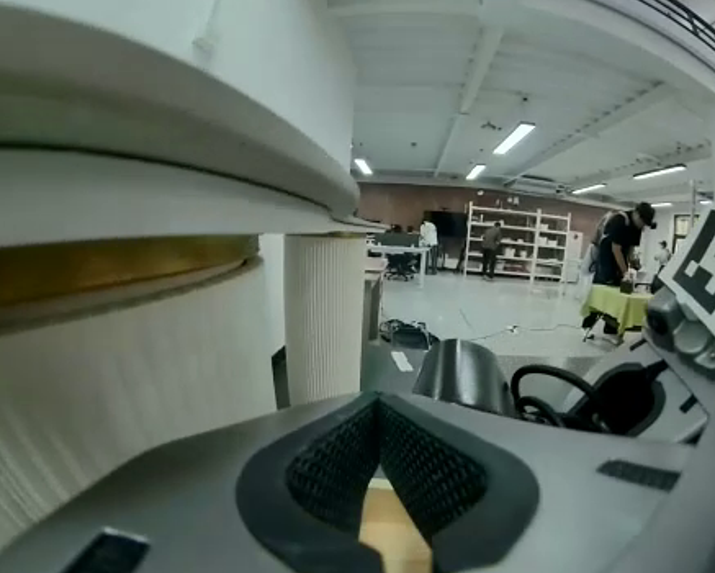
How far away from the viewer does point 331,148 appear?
69.61 inches

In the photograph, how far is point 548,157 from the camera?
3455mm

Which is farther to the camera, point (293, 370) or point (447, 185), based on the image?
point (447, 185)

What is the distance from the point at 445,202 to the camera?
16.680 ft

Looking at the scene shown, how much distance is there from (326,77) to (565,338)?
341.0 centimetres

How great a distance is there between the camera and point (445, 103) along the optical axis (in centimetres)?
269.4

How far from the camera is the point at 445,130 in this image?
3.481 meters

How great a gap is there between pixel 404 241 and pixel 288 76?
3536 millimetres

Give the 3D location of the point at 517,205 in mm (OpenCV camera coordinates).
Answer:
(3638, -1831, 4807)

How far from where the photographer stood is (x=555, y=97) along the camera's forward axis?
1953 millimetres

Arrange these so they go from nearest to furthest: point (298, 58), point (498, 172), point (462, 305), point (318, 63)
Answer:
1. point (298, 58)
2. point (318, 63)
3. point (462, 305)
4. point (498, 172)

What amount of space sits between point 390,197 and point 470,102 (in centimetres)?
300.9

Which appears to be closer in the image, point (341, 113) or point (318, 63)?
point (318, 63)

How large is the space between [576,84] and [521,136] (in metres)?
0.984

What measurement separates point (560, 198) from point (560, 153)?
1926 mm

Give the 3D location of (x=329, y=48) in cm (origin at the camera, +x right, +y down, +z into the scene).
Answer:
(-23.5, -173.2, 136.7)

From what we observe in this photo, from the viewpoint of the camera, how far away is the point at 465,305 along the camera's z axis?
3529mm

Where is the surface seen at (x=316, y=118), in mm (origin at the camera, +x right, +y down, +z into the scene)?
(-280, -1086, 1410)

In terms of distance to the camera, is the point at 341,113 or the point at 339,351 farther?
the point at 341,113

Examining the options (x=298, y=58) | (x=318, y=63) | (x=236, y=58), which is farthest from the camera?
(x=318, y=63)

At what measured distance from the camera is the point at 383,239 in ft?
14.283

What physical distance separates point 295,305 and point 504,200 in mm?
5730

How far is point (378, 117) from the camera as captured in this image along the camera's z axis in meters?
3.293
